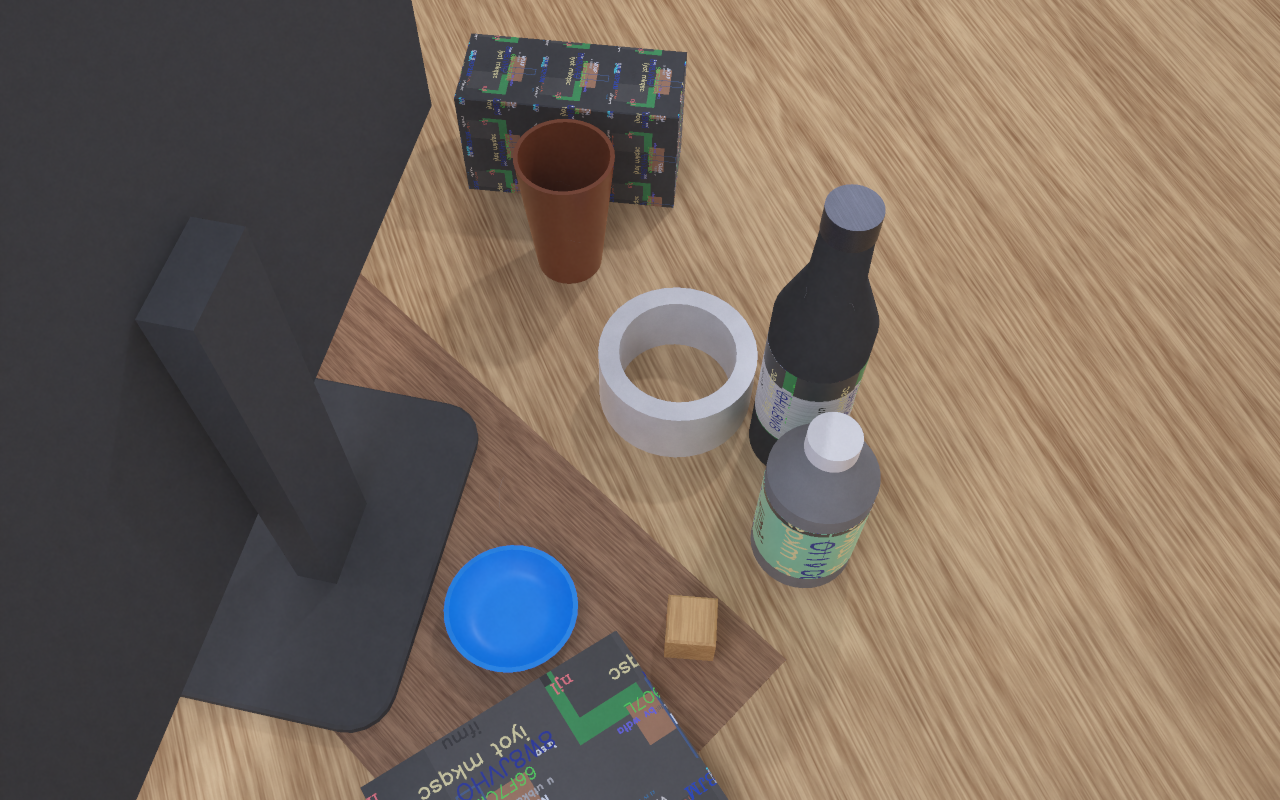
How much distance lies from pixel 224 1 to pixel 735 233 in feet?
1.45

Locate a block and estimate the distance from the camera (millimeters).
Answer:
(691, 627), 658 millimeters

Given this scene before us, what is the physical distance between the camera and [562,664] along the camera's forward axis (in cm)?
65.3

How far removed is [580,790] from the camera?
618 mm

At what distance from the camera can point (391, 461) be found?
73.2 cm

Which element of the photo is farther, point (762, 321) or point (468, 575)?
point (762, 321)

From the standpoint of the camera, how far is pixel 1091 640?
68.9cm

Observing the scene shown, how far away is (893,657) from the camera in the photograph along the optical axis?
26.83 inches

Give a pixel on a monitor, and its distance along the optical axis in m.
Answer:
(201,378), 0.492 m

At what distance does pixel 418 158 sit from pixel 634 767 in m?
0.49

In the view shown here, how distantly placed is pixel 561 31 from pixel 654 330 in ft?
1.07

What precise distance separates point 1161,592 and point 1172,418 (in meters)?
0.13

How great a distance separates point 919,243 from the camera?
2.771ft

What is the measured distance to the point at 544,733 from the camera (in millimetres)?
633

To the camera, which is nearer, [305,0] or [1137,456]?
[305,0]

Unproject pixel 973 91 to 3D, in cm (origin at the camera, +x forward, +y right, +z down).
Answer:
(92.6, 27.1, -25.1)

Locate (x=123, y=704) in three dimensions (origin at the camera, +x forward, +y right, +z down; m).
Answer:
(0.513, -0.232, 0.137)

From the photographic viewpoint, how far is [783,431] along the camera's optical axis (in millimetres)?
700
